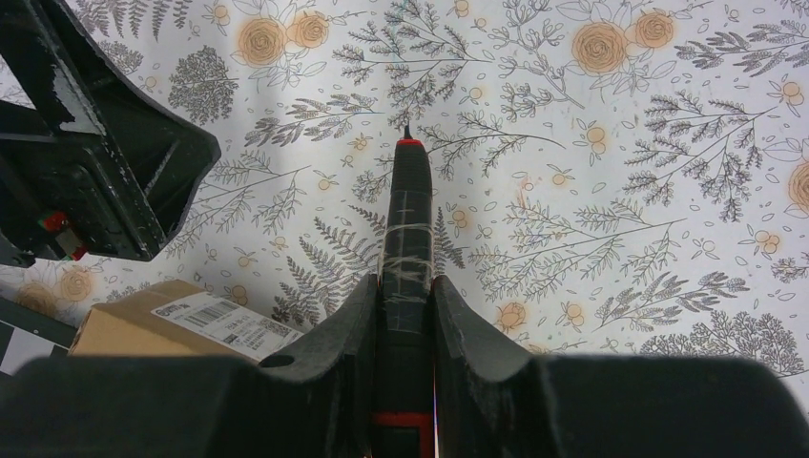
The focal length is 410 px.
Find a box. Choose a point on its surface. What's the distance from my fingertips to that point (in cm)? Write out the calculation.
Where the fingertips would meet: at (406, 284), depth ≈ 14.9 cm
Box: at (170, 320), depth ≈ 22.7 cm
Forward = object depth - fingertip depth = 22.7 - 14.9 = 7.8 cm
Right of the fingertips ≈ -13.1 cm
Down from the fingertips ≈ 3.0 cm
Distance = sqrt(forward^2 + right^2 + down^2) = sqrt(7.8^2 + (-13.1)^2 + 3.0^2) = 15.5 cm
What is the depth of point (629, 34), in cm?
30.4
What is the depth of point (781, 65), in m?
0.29
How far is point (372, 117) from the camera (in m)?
0.32
